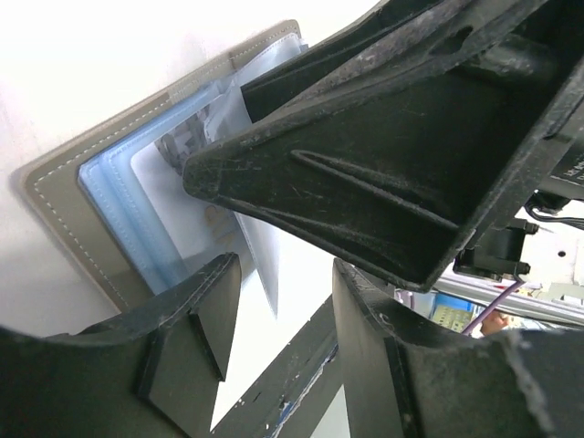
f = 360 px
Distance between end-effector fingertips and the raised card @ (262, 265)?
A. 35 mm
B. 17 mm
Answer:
B.
